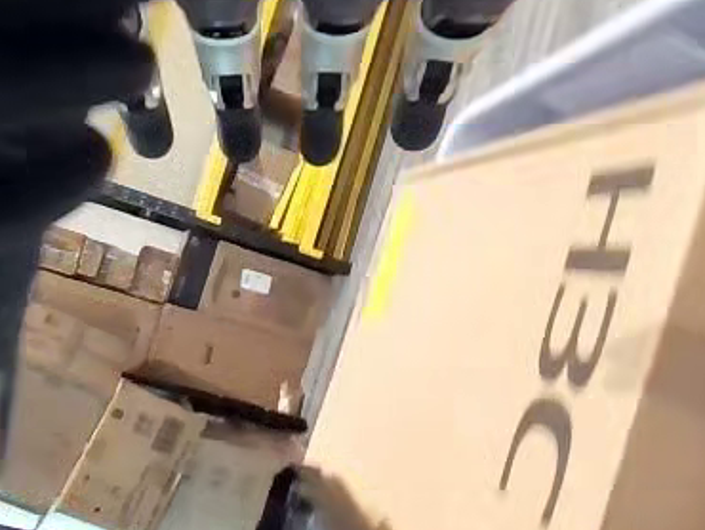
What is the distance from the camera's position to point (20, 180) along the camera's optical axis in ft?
0.20

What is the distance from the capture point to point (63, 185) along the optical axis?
68 millimetres

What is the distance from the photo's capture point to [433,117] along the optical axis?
168 millimetres

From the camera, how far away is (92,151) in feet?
0.25

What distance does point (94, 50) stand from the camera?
2.38 inches

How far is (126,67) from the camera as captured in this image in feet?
0.22

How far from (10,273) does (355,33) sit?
0.11m

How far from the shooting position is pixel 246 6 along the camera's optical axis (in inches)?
4.96

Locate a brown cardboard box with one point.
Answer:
(557, 408)

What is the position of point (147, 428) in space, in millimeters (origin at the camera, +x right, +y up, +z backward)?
(-517, -415, -1474)

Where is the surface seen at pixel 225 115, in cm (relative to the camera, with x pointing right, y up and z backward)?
(-3.9, 4.6, -18.0)

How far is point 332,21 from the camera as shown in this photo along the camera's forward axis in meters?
0.14
